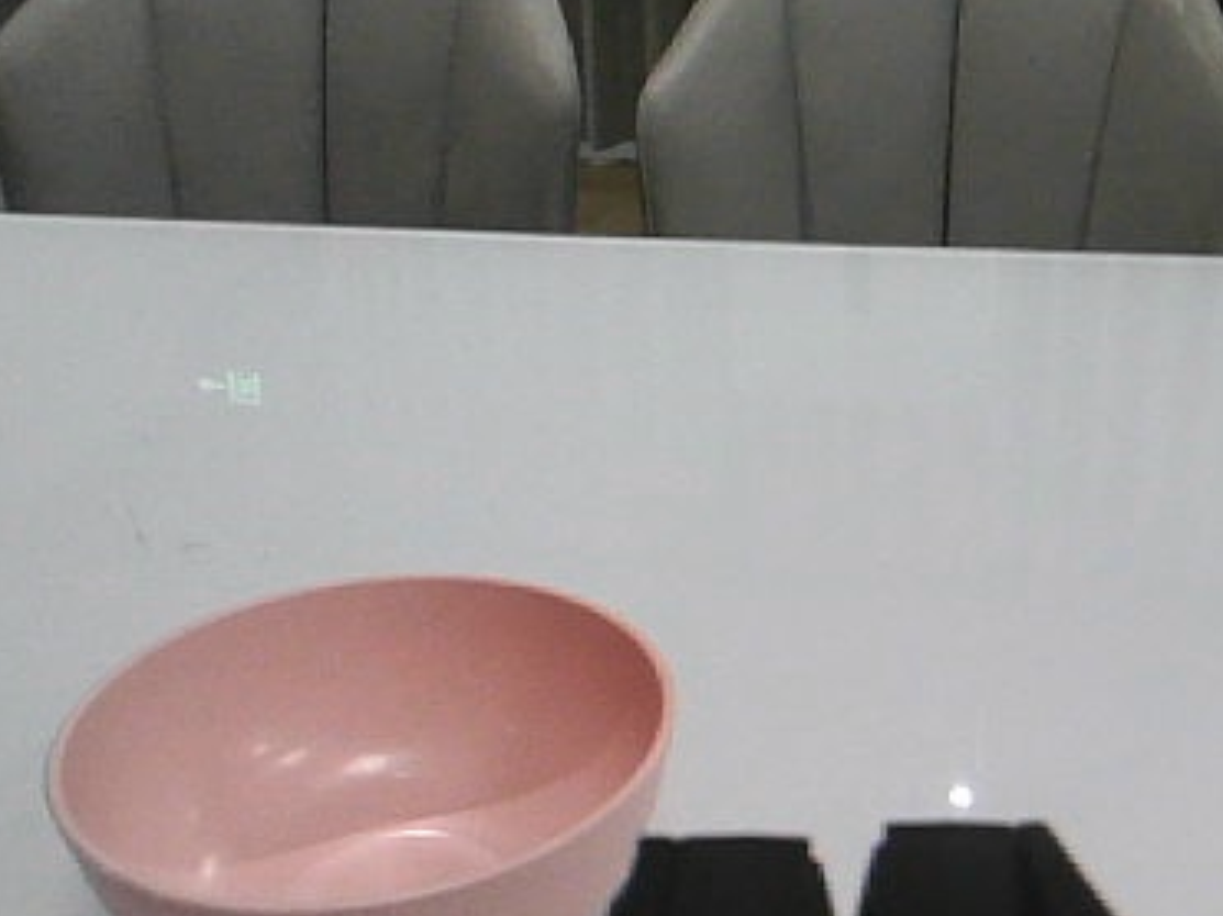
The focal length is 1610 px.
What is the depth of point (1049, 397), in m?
0.699
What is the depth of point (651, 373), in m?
0.722
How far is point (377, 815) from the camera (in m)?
0.410
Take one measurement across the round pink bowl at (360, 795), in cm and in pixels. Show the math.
Actual span: about 12.3 cm
Edge pixels: (58, 817), (657, 787)
Span in pixels = sqrt((657 - 58)^2 + (817 - 787)^2) = 600 px
